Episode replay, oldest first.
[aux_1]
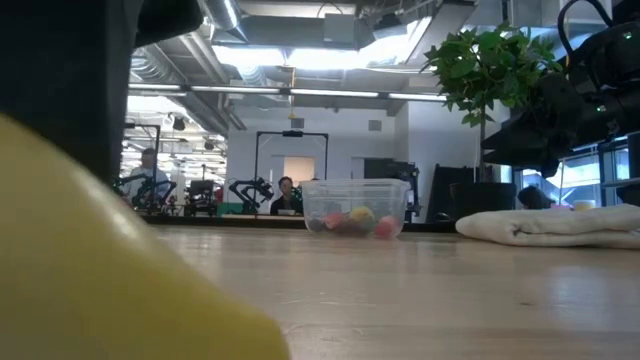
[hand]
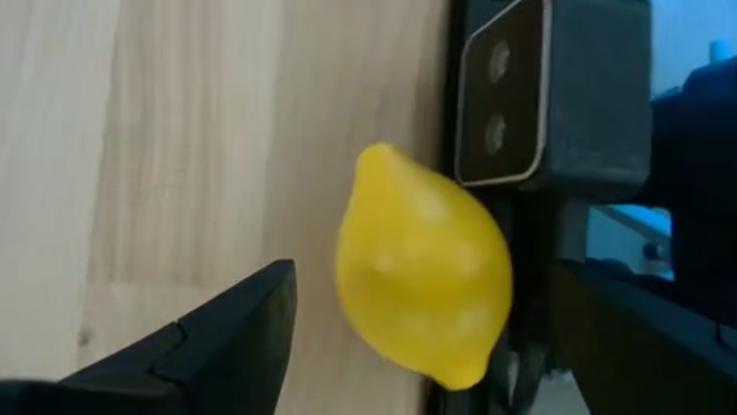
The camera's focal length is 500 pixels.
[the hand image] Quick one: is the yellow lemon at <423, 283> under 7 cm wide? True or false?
true
